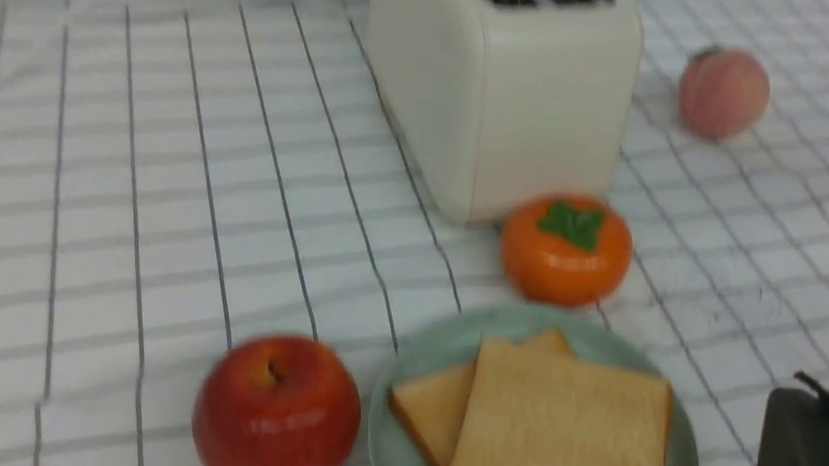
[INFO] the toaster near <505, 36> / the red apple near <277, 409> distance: 24.2 cm
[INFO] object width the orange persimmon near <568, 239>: 8.7 cm
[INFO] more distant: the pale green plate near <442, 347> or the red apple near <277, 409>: The pale green plate
